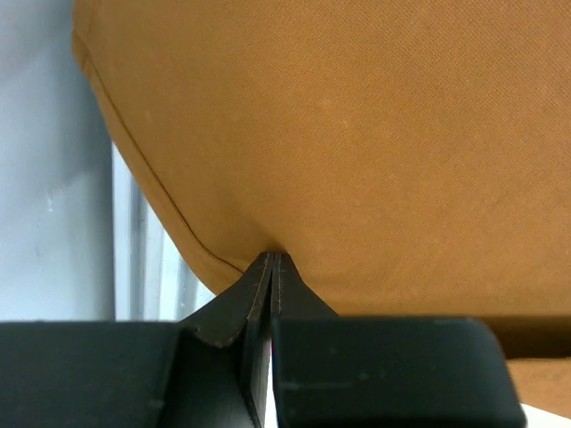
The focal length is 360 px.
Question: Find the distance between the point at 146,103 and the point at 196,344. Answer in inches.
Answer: 4.6 inches.

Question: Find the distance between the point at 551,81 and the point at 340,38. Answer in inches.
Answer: 2.5 inches.

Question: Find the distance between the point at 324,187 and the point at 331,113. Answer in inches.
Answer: 1.0 inches.

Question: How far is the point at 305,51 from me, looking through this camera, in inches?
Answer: 4.4 inches.

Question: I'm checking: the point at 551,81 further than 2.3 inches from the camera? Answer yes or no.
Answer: Yes.

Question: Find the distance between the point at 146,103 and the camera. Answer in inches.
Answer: 5.4 inches.

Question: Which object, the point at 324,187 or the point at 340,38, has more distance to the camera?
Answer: The point at 324,187.

